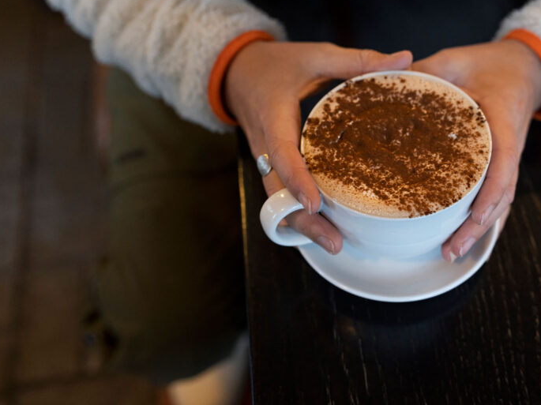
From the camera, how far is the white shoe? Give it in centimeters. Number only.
67.6
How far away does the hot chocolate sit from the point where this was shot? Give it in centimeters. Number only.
38.5
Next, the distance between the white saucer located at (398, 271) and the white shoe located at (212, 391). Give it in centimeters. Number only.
33.2
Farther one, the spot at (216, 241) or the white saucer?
spot at (216, 241)
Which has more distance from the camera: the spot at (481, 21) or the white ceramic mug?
spot at (481, 21)
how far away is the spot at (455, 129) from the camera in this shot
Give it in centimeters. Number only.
38.7
